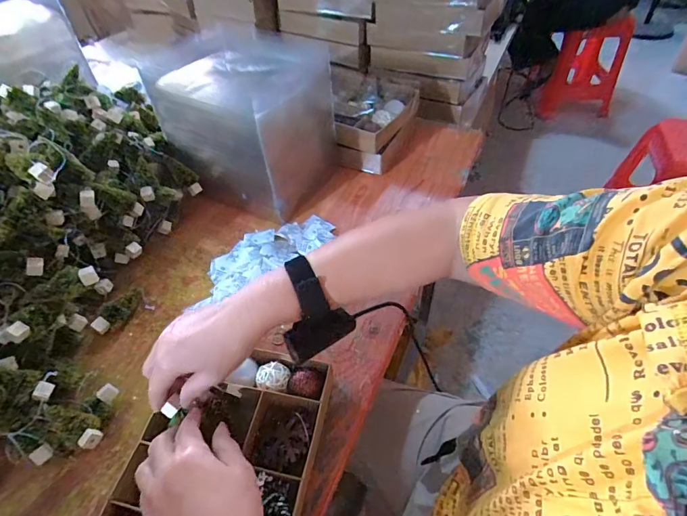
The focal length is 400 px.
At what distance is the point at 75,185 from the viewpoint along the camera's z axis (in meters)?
0.50

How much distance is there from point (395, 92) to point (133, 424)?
65.5cm

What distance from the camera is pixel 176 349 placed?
343mm

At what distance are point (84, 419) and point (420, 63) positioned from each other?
764mm

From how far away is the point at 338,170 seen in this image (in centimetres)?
68.9

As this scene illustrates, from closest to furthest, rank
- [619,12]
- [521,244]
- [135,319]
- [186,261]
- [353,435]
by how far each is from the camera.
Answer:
[521,244] < [353,435] < [135,319] < [186,261] < [619,12]

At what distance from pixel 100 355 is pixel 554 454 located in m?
0.50

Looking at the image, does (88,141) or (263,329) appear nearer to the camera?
(263,329)

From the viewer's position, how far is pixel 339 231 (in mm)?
606

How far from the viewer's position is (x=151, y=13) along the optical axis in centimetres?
116.6

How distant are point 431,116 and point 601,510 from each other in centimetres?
74.2

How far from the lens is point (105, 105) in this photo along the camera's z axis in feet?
2.13

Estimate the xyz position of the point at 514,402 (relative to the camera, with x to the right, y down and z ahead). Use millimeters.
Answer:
(126, 106, 292)

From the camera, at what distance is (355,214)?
633mm

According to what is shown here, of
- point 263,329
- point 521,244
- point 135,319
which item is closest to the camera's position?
point 521,244

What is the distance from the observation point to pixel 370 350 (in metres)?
0.47

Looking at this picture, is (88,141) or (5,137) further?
(88,141)

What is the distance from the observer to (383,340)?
47.3cm

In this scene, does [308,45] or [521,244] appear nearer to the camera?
[521,244]

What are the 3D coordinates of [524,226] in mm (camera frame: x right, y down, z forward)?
(137, -24, 303)

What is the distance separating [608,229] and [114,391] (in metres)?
0.49

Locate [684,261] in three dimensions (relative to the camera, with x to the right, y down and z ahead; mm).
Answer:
(181, 2, 212)

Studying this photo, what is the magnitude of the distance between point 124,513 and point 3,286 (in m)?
0.28
